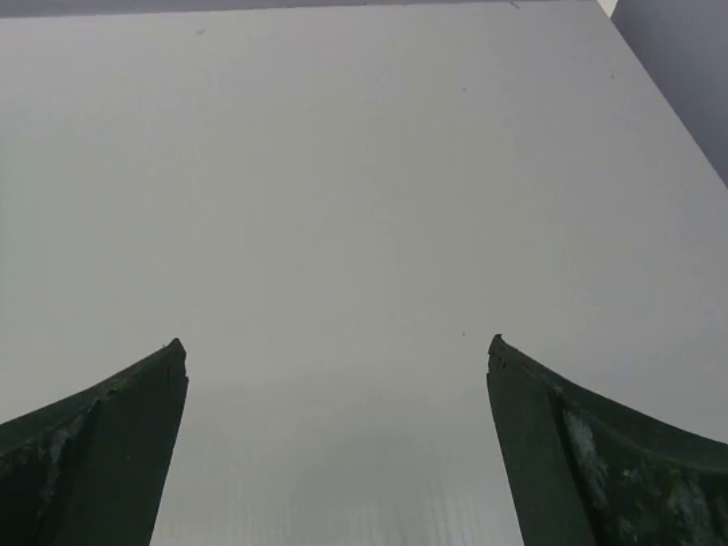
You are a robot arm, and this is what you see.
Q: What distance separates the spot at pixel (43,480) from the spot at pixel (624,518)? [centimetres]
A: 8.8
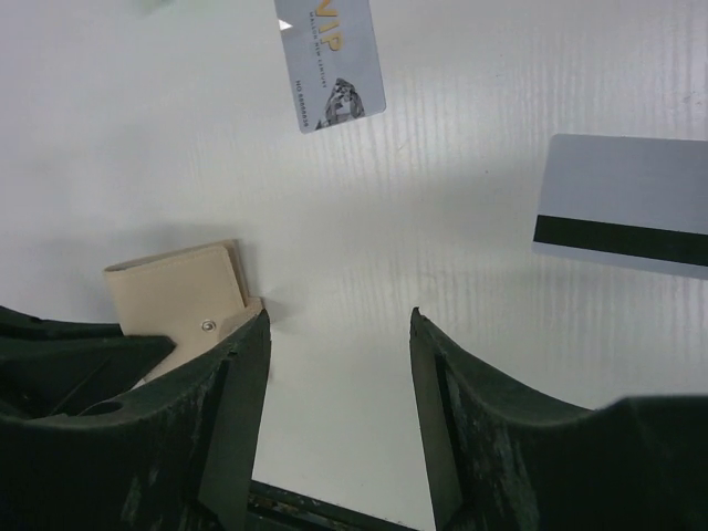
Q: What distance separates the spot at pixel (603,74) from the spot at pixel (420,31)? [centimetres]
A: 8.2
